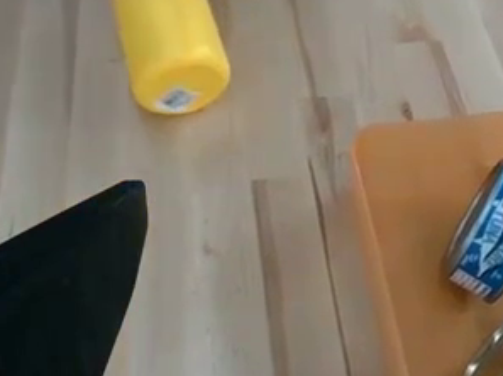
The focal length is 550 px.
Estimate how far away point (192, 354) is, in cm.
33.6
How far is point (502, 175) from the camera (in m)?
0.318
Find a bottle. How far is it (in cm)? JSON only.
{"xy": [168, 34], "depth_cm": 38.0}
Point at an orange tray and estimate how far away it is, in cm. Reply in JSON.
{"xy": [424, 161], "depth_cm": 38.8}
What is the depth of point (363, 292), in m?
0.360
